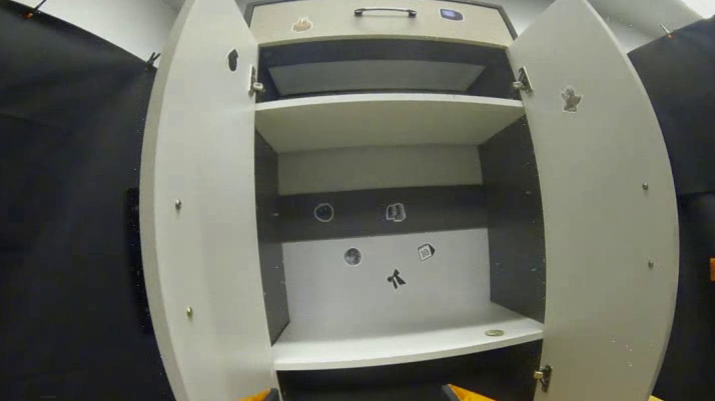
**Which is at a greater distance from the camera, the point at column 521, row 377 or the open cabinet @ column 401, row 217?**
the open cabinet @ column 401, row 217

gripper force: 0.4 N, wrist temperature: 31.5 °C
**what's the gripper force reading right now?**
the gripper force is reading 0.4 N.

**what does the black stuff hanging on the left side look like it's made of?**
it looks like it's made of black fabric.

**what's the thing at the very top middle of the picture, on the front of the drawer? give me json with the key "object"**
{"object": "drawer handle"}

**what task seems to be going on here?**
reaching toward an open cabinet

